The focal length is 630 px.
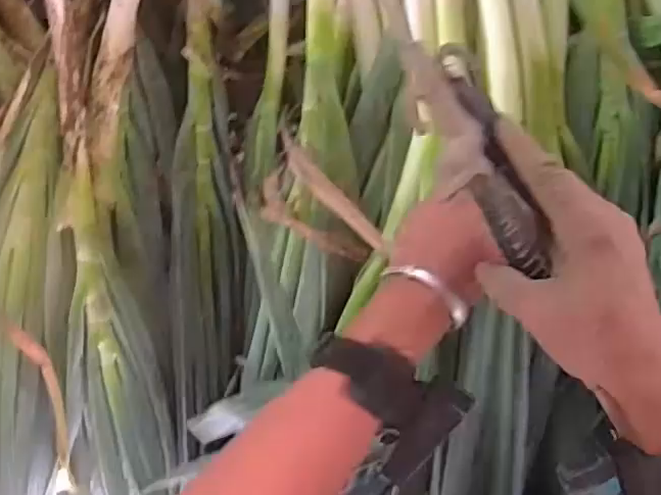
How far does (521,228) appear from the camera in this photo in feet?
1.083

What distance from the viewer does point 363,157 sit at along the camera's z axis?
1.751 feet

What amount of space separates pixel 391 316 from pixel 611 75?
29.5cm

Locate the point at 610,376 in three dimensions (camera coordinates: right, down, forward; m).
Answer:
(0.147, 0.062, 0.295)

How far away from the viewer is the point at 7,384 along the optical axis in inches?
20.53

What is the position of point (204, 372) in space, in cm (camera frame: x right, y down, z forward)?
(-12.6, 12.8, 63.0)

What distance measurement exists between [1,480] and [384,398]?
415mm

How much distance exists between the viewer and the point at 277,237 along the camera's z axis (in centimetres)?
54.5

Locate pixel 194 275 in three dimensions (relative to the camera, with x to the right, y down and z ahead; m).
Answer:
(-0.135, 0.028, 0.616)

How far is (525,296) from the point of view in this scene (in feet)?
1.055

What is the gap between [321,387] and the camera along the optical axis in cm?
34.1

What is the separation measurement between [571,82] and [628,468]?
0.975 ft

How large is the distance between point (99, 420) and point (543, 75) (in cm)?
49.6

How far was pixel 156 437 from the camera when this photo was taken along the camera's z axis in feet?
1.936

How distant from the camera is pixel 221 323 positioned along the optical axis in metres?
0.644

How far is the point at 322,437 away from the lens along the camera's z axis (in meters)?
0.328
